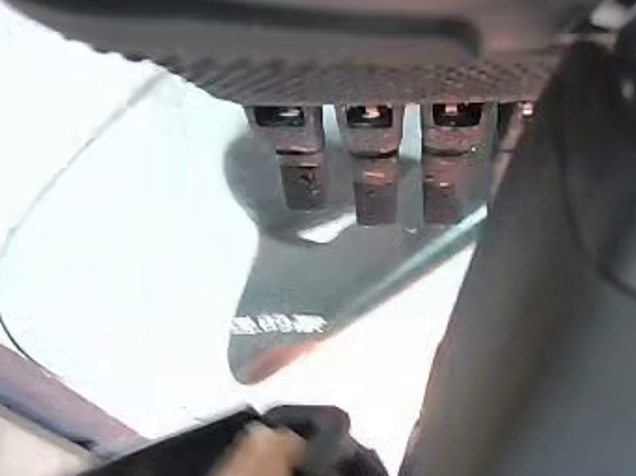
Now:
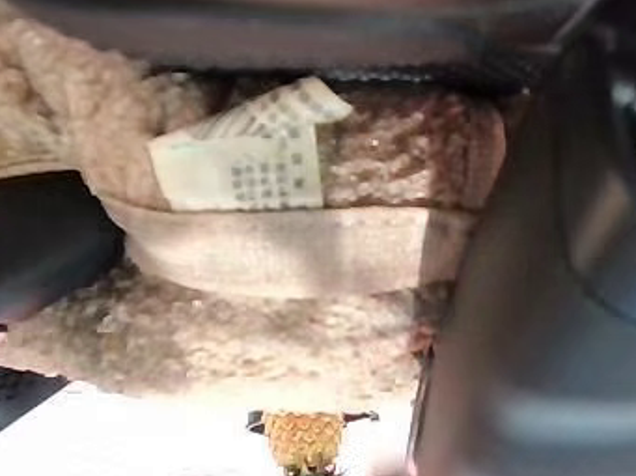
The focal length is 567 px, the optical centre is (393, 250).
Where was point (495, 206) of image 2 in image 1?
on the gripper
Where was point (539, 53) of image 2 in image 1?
on the gripper
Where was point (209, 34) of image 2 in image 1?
on the gripper
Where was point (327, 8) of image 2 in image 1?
on the gripper
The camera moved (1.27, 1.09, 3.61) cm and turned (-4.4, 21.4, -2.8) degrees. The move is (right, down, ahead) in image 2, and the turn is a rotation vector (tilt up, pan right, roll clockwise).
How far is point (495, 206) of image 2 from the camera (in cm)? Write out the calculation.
Match in image 1: it moves with the camera, so can't triangulate
Depth ≈ 7.1 cm
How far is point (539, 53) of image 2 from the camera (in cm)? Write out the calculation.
Match in image 1: it moves with the camera, so can't triangulate
Depth ≈ 6.3 cm
